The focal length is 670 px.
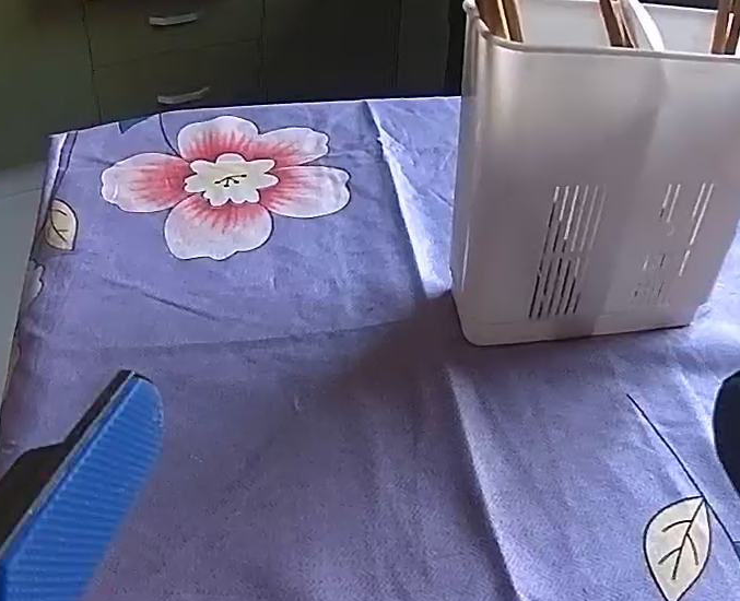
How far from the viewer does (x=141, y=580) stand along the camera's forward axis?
233 mm

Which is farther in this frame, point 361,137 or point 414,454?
point 361,137

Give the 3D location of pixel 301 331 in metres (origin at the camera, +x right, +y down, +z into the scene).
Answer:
(-0.034, 0.016, 0.335)

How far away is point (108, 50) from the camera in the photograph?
1510 mm

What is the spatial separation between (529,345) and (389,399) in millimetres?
77

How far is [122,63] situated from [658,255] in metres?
1.58

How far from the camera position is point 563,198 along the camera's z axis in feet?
0.87

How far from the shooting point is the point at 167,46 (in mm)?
1569

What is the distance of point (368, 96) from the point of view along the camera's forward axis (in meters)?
1.93

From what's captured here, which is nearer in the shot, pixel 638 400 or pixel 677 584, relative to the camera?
pixel 677 584

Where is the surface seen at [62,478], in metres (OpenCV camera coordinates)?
(-0.043, 0.026, 0.085)

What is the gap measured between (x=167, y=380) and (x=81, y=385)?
0.144ft

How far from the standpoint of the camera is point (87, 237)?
0.39 metres

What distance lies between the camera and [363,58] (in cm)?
183.2

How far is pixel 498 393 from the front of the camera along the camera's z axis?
0.30 metres

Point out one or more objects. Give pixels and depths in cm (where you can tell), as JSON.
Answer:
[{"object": "white spoon", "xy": [641, 23]}, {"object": "white plastic utensil holder", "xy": [608, 187], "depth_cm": 26.3}, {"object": "purple floral tablecloth", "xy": [335, 460], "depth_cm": 27.9}]

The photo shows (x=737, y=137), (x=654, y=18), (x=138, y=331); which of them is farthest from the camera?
(x=138, y=331)

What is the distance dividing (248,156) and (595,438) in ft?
0.99
